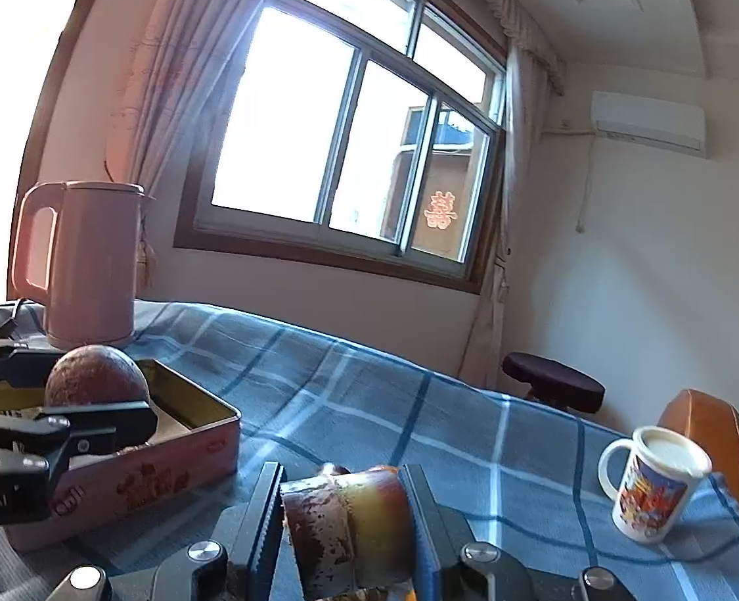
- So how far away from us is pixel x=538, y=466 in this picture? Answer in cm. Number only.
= 38.9
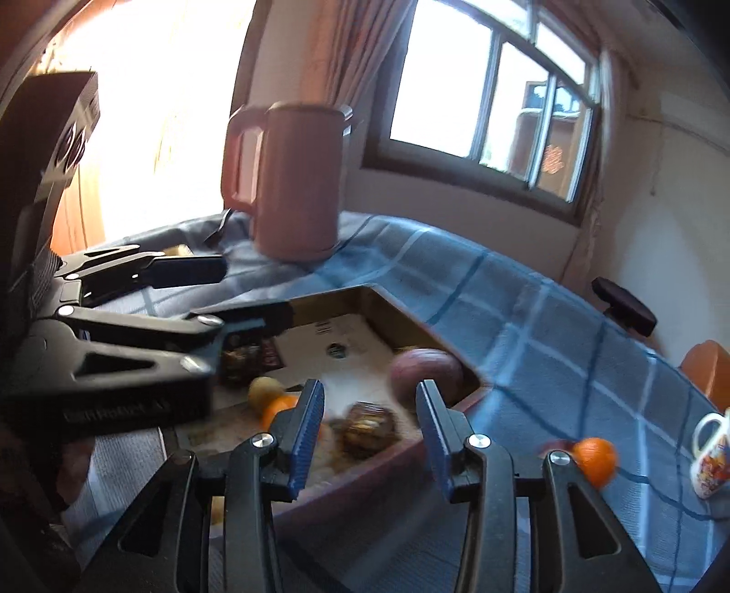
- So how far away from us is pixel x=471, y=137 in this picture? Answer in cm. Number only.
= 117.0
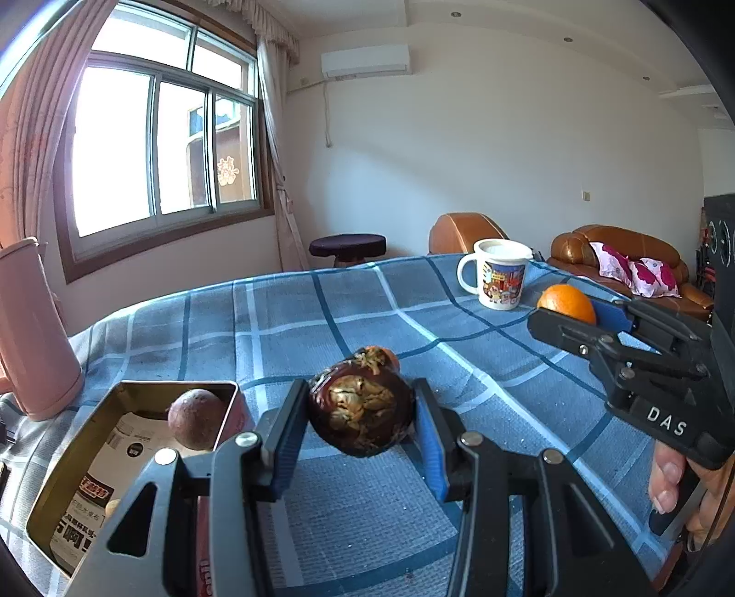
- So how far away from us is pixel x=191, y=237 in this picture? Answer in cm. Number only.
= 131.9
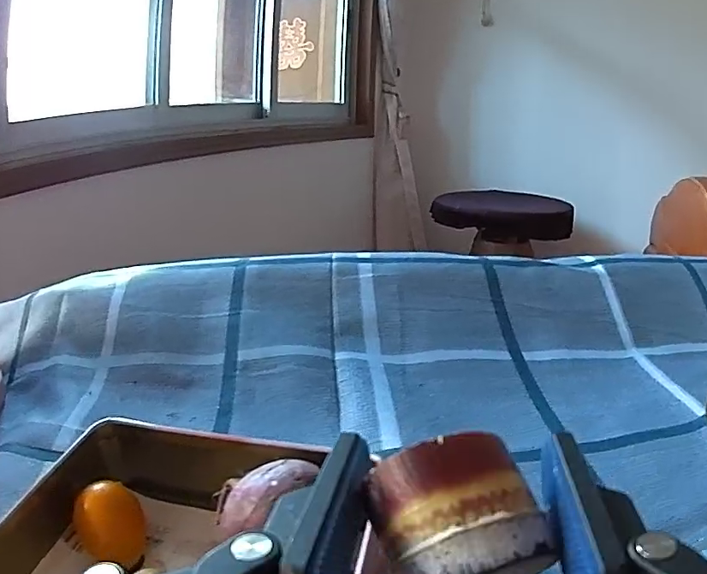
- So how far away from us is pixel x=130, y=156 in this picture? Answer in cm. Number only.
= 123.7
